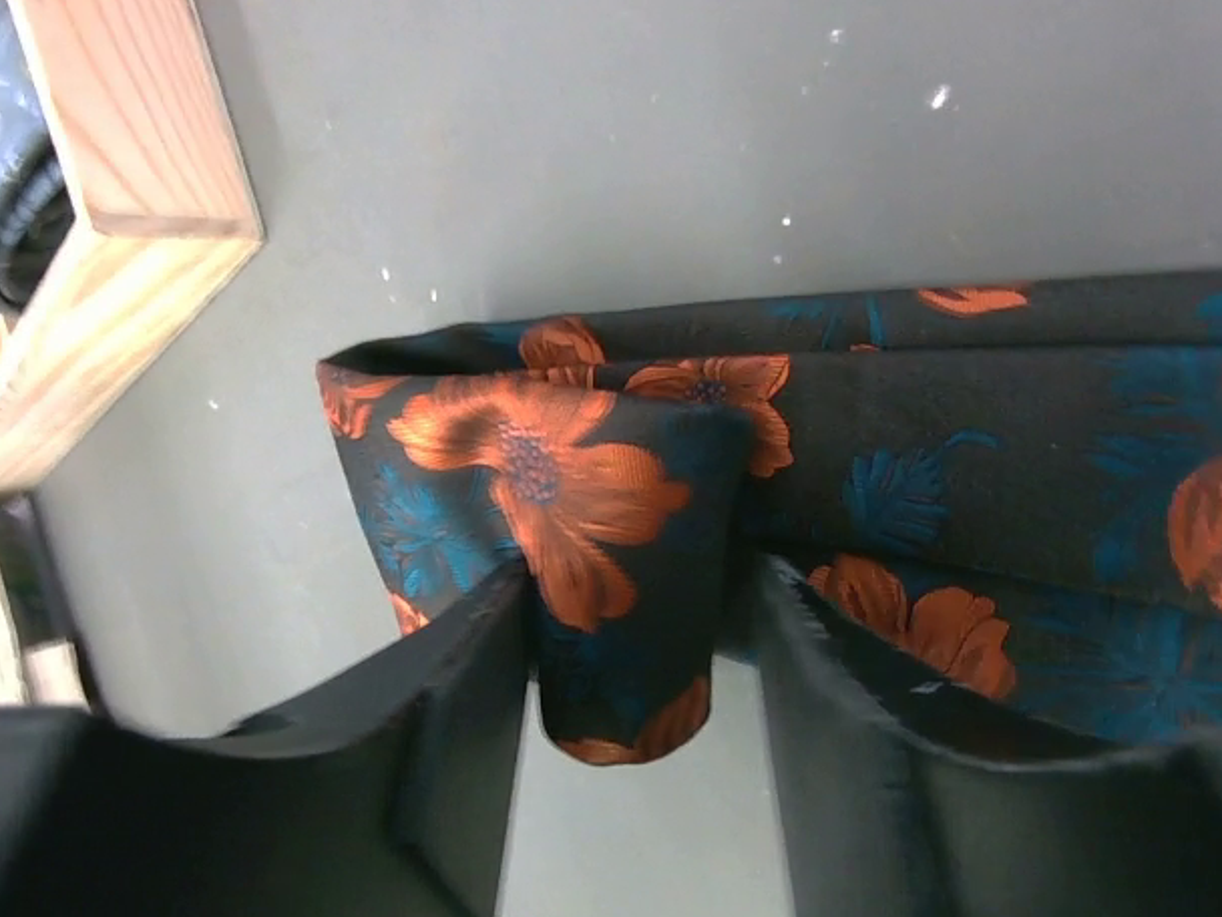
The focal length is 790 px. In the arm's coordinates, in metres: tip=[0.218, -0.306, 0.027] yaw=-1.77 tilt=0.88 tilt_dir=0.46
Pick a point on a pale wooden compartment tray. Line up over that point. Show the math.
Pale wooden compartment tray: at (167, 230)
Where the gripper would land: (644, 575)
Gap right in the picture: about -0.166 m
Gap up in the picture: about 0.073 m
Picture right, in the arm's axes = (cos(yaw), sin(yaw)) = (cos(-1.77), sin(-1.77)) = (-0.198, -0.980)
Picture up, in the arm's axes = (-sin(yaw), cos(yaw)) = (0.980, -0.198)
Move = gap right * picture right + gap up * picture up = -0.166 * (-0.198, -0.980) + 0.073 * (0.980, -0.198) = (0.104, 0.148) m
Goal = tip + move = (0.218, -0.306) + (0.104, 0.148) = (0.322, -0.158) m
Length of the move = sqrt(0.104^2 + 0.148^2) = 0.181 m
Lined up already (within 0.02 m)? 0.181 >= 0.02, so no
